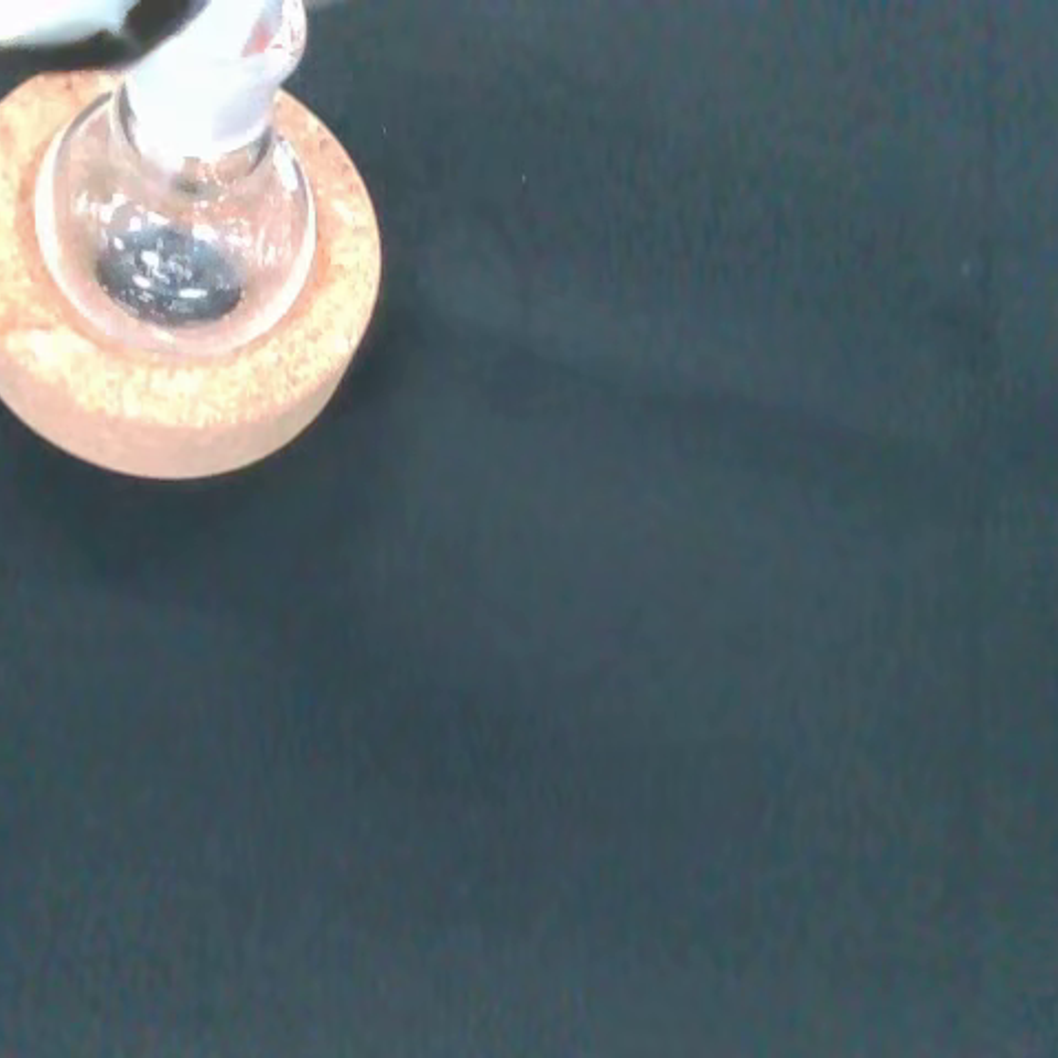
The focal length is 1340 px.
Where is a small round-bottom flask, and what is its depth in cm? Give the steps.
Location: (177, 210)
Opposite edges: (38, 188), (302, 173)
Size in the image = √((302 − 38)² + (188 − 173)²) = 264 px
True size ≈ 4.7 cm
Distance from the camera = focal length × true size ÷ size in the image = 1340 × 4.7 ÷ 264 = 23.9 cm
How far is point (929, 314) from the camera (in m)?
0.335
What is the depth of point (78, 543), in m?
0.261
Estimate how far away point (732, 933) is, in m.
0.280
